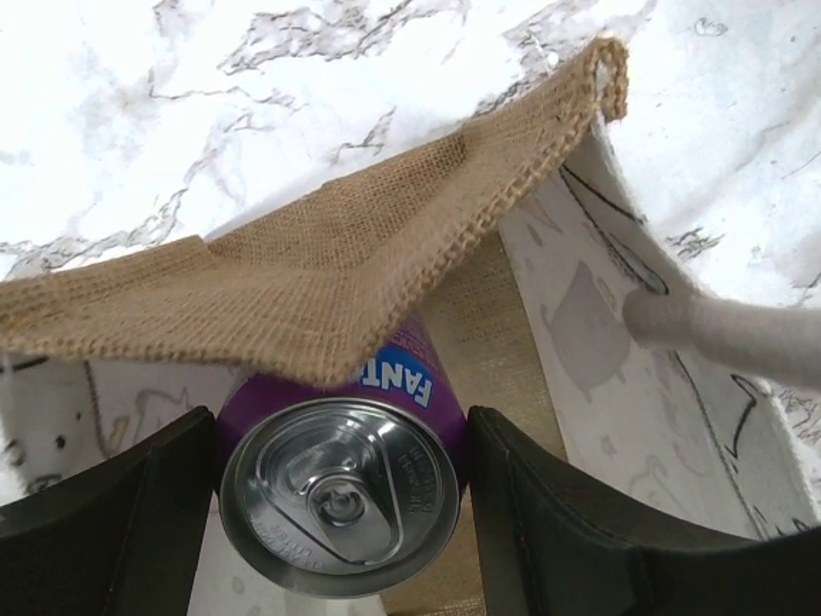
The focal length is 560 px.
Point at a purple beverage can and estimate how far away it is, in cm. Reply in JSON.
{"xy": [344, 478], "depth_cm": 12.2}
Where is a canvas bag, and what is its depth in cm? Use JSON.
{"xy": [372, 224], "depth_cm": 22.9}
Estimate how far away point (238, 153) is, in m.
0.239
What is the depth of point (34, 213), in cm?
25.1
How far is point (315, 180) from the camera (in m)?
0.240
